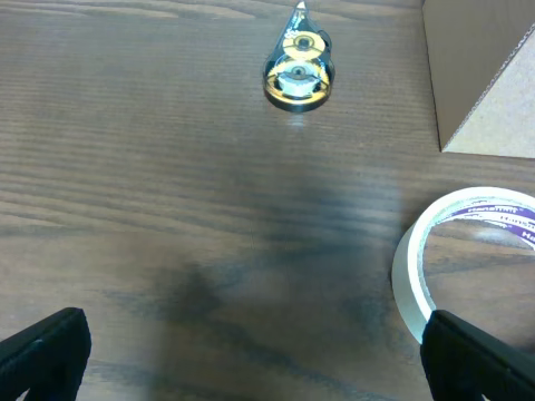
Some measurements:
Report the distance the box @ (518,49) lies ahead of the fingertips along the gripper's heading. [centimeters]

It's 9.2 centimeters.

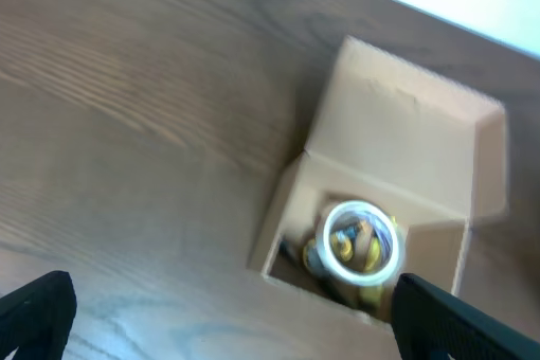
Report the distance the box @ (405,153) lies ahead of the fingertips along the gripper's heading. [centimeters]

It's 27.3 centimeters.

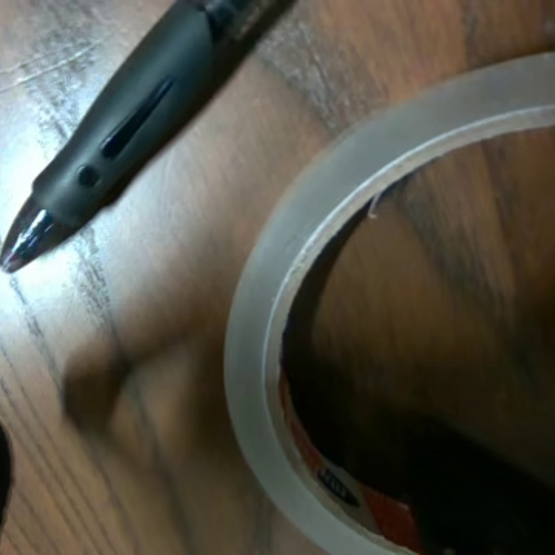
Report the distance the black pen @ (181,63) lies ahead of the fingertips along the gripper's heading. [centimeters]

It's 0.9 centimeters.

